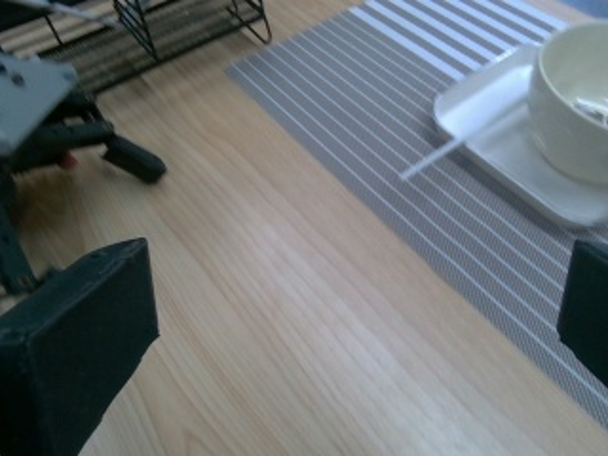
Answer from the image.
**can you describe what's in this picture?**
a wooden table seen between two dark gripper fingers, with a cream bowl and a thin white stick on a white tray over a gray striped placemat, plus a black wire rack and some dark equipment on the left.

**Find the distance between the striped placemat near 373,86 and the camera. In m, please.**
0.353

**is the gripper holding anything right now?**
no, it's empty

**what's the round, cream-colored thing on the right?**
a bowl or cup

